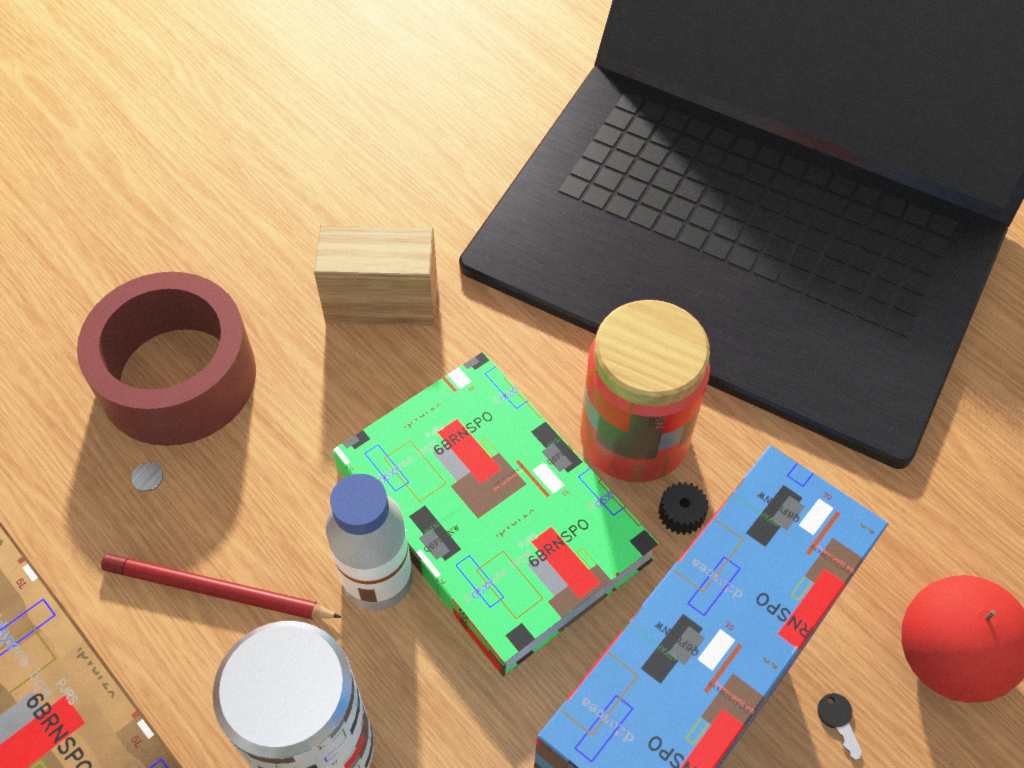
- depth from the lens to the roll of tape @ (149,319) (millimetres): 790
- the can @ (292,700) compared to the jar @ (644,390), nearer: can
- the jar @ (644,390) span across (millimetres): 69
